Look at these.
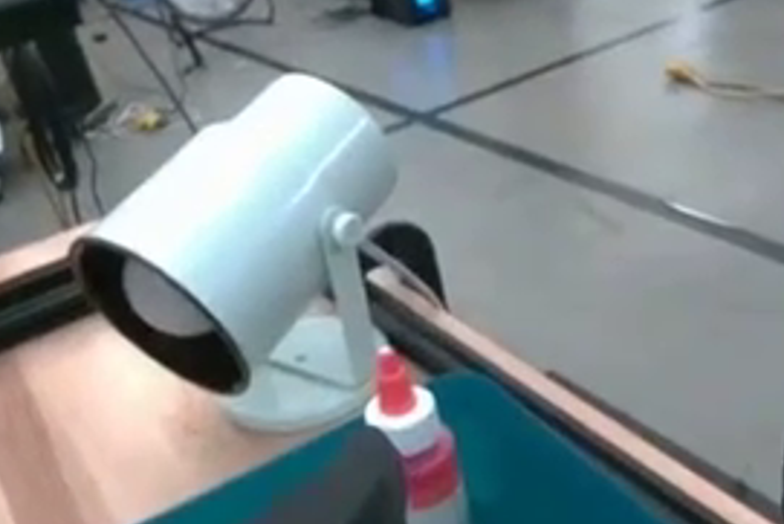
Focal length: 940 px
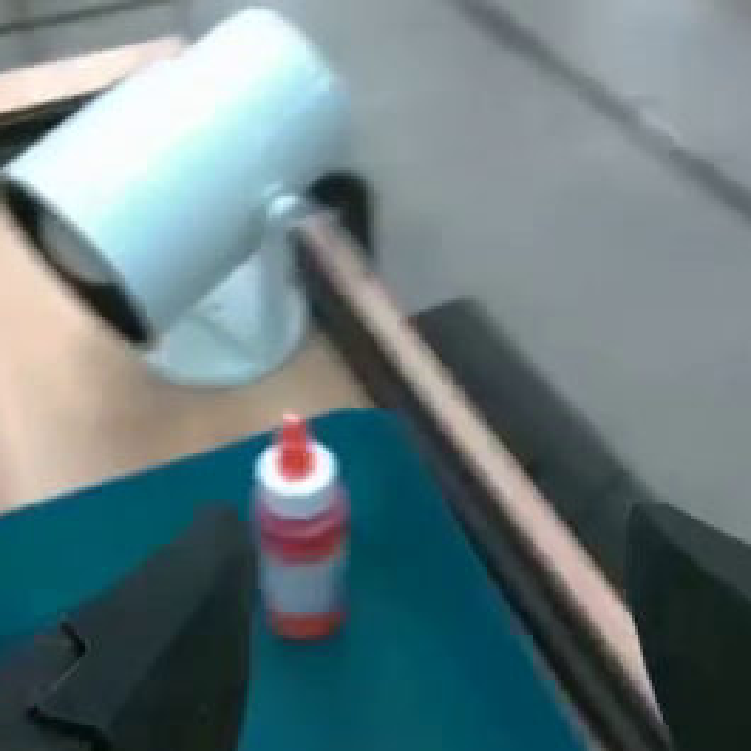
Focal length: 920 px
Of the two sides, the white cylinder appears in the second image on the left.
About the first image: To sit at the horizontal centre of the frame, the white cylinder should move right.
